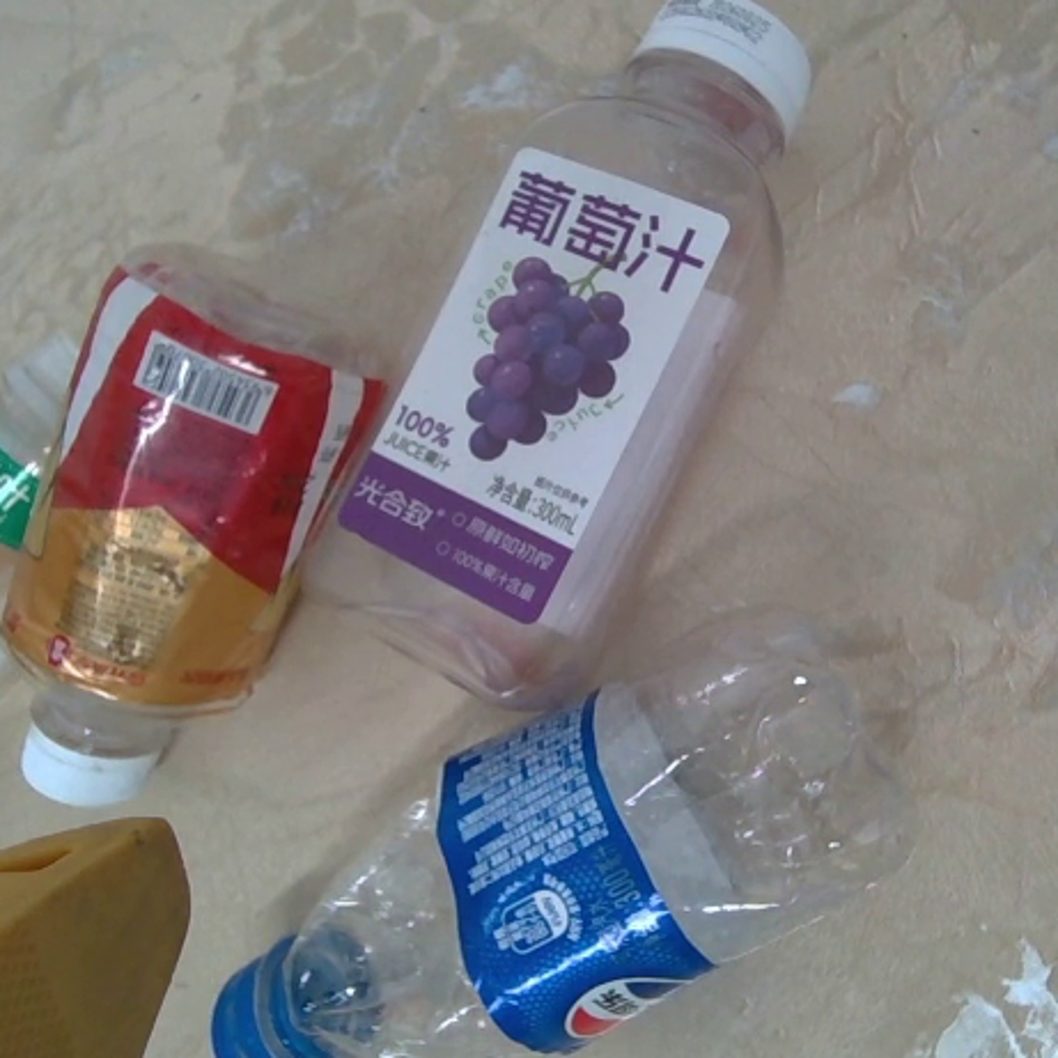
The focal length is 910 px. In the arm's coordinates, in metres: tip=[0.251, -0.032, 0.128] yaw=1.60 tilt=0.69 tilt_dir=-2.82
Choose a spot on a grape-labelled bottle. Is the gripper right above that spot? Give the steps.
Grape-labelled bottle: at (586, 384)
Spot straight below the gripper: (726, 801)
Gap right in the image: about -0.029 m
Gap up in the image: about 0.082 m
Image right, in the arm's axes = (cos(yaw), sin(yaw)) = (cos(1.60), sin(1.60)) = (-0.029, 1.000)
Image up, in the arm's axes = (-sin(yaw), cos(yaw)) = (-1.000, -0.029)
Move = gap right * image right + gap up * image up = -0.029 * (-0.029, 1.000) + 0.082 * (-1.000, -0.029) = (-0.081, -0.031) m
Goal = tip + move = (0.251, -0.032) + (-0.081, -0.031) = (0.170, -0.063) m
Distance to move = sqrt((-0.081)^2 + (-0.031)^2) = 0.087 m
Lined up (within 0.02 m)? 0.087 >= 0.02, so no
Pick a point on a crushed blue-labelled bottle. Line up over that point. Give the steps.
Crushed blue-labelled bottle: at (586, 877)
Spot straight below the gripper: (726, 801)
Gap right in the image: about -0.025 m
Gap up in the image: about -0.014 m
Image right, in the arm's axes = (cos(yaw), sin(yaw)) = (cos(1.60), sin(1.60)) = (-0.029, 1.000)
Image up, in the arm's axes = (-sin(yaw), cos(yaw)) = (-1.000, -0.029)
Move = gap right * image right + gap up * image up = -0.025 * (-0.029, 1.000) + (-0.014) * (-1.000, -0.029) = (0.015, -0.025) m
Goal = tip + move = (0.251, -0.032) + (0.015, -0.025) = (0.266, -0.057) m
Distance to move = sqrt(0.015^2 + (-0.025)^2) = 0.029 m
Lined up to begin with (within 0.02 m)? 0.029 >= 0.02, so no
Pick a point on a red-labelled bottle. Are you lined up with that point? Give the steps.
Red-labelled bottle: at (173, 533)
Spot straight below the gripper: (726, 801)
Gap right in the image: about -0.114 m
Gap up in the image: about 0.051 m
Image right, in the arm's axes = (cos(yaw), sin(yaw)) = (cos(1.60), sin(1.60)) = (-0.029, 1.000)
Image up, in the arm's axes = (-sin(yaw), cos(yaw)) = (-1.000, -0.029)
Move = gap right * image right + gap up * image up = -0.114 * (-0.029, 1.000) + 0.051 * (-1.000, -0.029) = (-0.048, -0.115) m
Goal = tip + move = (0.251, -0.032) + (-0.048, -0.115) = (0.203, -0.147) m
Distance to move = sqrt((-0.048)^2 + (-0.115)^2) = 0.125 m
Lined up (within 0.02 m)? 0.125 >= 0.02, so no
